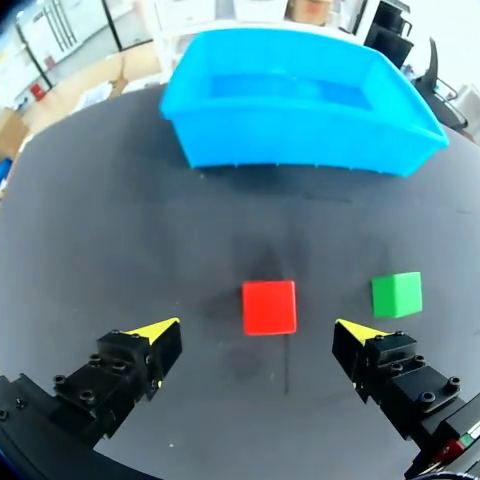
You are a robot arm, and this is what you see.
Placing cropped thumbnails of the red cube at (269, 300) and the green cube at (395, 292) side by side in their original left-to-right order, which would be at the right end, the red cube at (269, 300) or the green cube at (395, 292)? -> the green cube
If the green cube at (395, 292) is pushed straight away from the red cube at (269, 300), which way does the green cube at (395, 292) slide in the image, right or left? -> right
